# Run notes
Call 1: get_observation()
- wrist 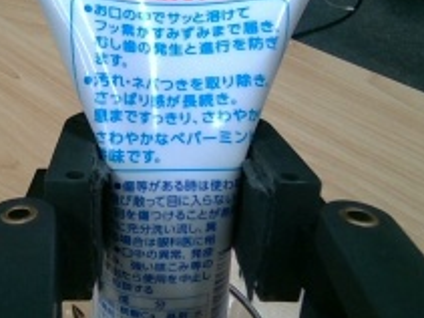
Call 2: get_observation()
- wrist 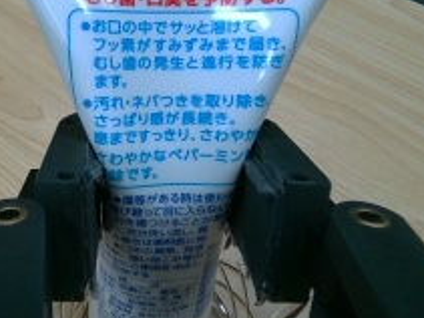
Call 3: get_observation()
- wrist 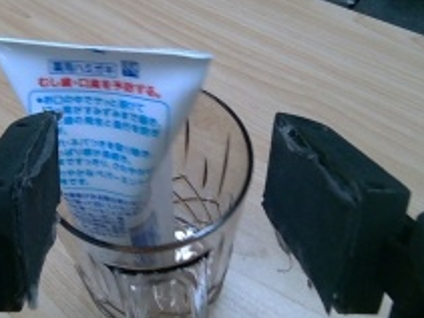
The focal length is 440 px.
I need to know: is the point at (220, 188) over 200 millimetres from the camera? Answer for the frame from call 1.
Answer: no
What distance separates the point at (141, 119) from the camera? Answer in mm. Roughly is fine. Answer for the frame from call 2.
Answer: 81
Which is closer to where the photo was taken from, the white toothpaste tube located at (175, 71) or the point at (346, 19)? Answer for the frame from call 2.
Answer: white toothpaste tube located at (175, 71)
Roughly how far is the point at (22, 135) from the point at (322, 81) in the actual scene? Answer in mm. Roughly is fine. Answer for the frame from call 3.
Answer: 278
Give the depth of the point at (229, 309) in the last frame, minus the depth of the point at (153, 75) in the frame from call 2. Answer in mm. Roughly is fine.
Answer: 146
